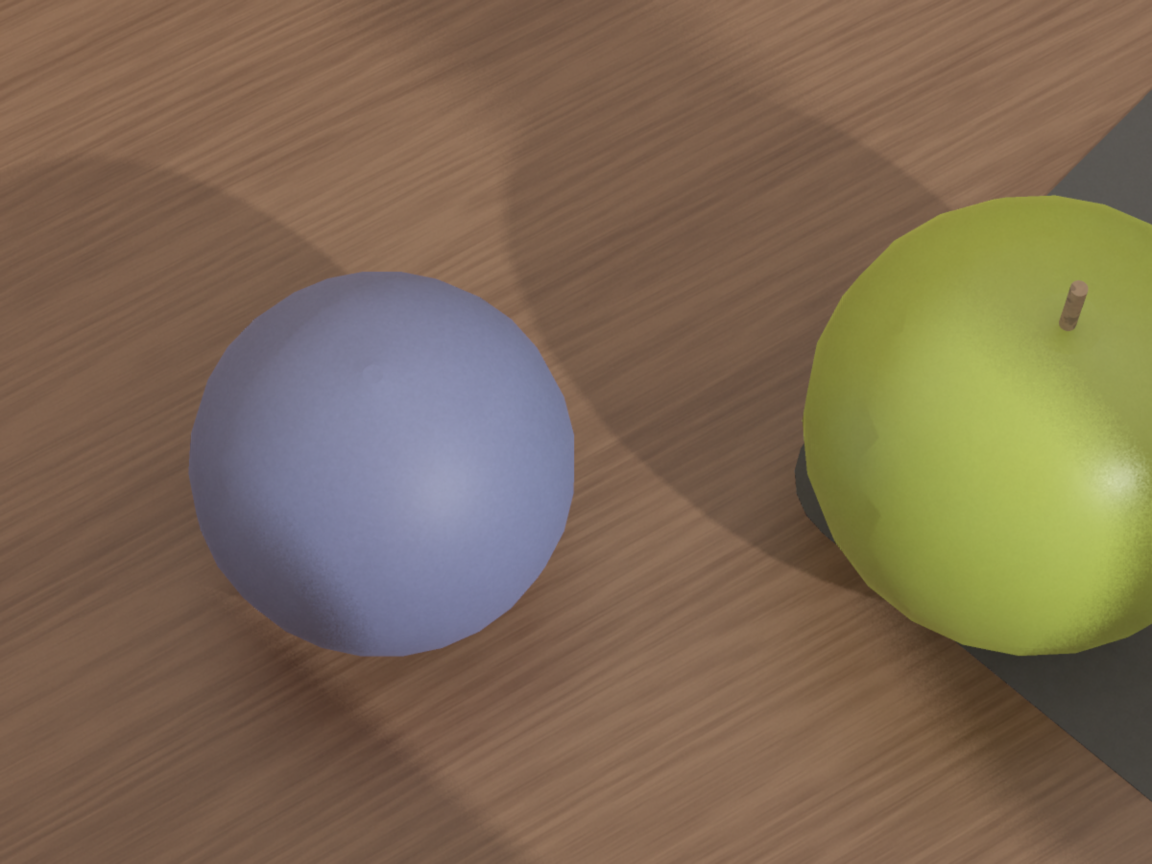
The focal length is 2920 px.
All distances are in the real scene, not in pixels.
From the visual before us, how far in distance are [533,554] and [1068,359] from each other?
83 millimetres

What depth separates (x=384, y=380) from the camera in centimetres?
41.5

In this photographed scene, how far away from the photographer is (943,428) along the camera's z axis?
413 millimetres

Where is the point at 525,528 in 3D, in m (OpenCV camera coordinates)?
(-0.007, 0.014, 0.425)

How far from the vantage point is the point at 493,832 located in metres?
0.446

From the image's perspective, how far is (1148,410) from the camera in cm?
41.1

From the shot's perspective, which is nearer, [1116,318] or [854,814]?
[1116,318]

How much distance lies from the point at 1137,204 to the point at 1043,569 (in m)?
0.105

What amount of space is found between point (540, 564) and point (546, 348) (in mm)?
59

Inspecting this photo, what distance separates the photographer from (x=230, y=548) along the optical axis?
42.6cm

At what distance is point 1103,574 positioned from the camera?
0.415 m

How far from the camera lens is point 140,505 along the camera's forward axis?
1.544ft

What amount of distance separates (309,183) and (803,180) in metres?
0.084

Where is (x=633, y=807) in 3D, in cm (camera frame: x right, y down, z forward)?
(0.9, 5.8, 44.8)

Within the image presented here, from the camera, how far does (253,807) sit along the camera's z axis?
1.469 feet

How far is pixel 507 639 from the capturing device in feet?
1.511

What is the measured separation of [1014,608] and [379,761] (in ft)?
0.334

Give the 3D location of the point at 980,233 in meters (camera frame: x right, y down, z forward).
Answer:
(0.059, -0.029, 0.426)

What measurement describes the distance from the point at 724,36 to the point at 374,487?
0.450ft
